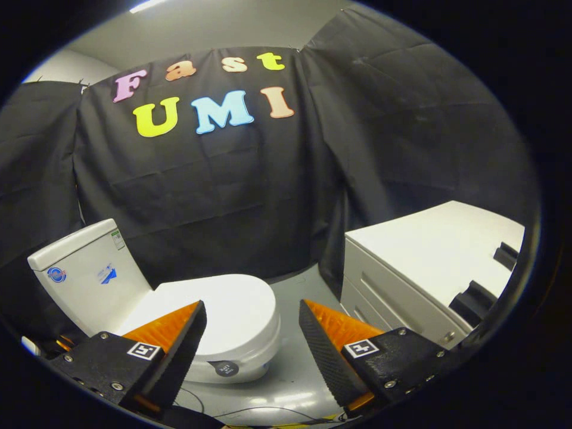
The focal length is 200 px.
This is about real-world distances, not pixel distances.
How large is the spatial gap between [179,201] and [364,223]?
1014 mm

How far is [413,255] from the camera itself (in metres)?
0.292

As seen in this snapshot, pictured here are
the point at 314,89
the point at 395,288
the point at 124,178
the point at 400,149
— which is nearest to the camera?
the point at 395,288

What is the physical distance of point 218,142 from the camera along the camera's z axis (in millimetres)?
1013

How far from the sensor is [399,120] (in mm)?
646

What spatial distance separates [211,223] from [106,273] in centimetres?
72.1

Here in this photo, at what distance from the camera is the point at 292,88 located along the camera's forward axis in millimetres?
1089

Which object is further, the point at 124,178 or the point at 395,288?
the point at 124,178

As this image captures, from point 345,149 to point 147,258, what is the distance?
1368mm

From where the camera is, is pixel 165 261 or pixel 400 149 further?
pixel 165 261

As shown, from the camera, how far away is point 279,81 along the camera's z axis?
41.79 inches

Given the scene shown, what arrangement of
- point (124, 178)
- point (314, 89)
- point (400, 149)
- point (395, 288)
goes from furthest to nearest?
point (314, 89)
point (124, 178)
point (400, 149)
point (395, 288)

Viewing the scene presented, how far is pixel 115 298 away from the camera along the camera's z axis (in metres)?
0.319

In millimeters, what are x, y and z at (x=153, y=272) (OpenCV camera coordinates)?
(-824, 421, 972)

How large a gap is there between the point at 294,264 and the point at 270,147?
84.1 cm

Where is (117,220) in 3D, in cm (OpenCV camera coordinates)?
(-101.6, 2.6, 85.9)

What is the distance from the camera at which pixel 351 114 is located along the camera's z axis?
878mm

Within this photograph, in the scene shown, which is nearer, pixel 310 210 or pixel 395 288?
pixel 395 288

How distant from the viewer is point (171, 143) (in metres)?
0.946

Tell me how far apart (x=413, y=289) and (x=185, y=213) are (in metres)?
1.089

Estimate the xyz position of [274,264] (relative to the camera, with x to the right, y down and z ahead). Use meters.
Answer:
(-0.067, 0.354, 1.175)

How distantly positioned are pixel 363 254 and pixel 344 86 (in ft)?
3.472

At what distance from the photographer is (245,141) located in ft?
3.434
